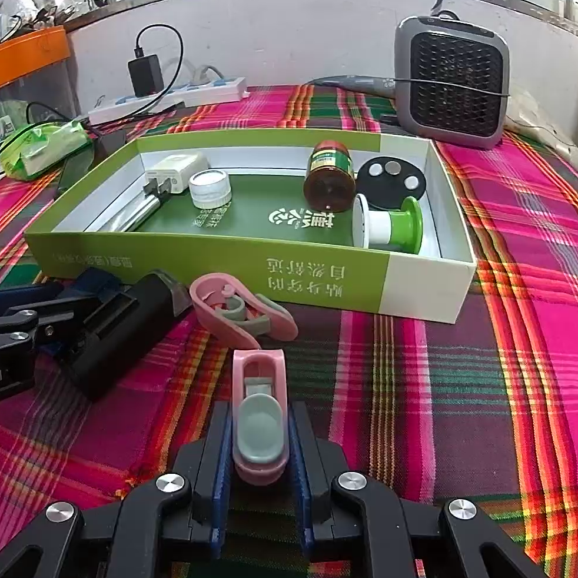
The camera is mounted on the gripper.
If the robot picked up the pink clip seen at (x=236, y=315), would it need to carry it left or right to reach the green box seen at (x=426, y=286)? Right
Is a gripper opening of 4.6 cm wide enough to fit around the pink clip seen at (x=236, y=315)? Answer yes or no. Yes
